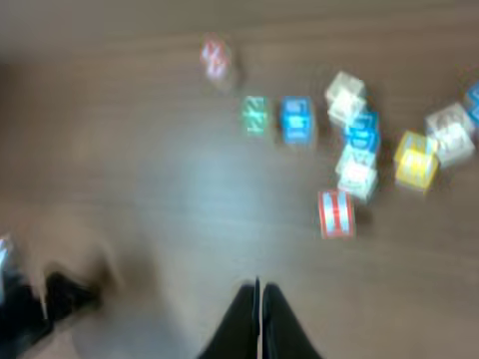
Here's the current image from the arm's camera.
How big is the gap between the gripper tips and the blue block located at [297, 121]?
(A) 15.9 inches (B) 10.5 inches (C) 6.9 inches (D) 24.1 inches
B
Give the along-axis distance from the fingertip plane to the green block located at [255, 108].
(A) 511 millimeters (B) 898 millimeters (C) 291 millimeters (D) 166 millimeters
C
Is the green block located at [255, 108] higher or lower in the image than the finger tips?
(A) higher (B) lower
A
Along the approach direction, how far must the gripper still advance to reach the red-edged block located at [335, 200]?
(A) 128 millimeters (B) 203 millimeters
B
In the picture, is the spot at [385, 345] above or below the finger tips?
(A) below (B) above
A
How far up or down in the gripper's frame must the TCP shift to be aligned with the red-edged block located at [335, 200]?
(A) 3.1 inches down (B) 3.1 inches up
A
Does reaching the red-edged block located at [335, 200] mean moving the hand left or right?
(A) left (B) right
B
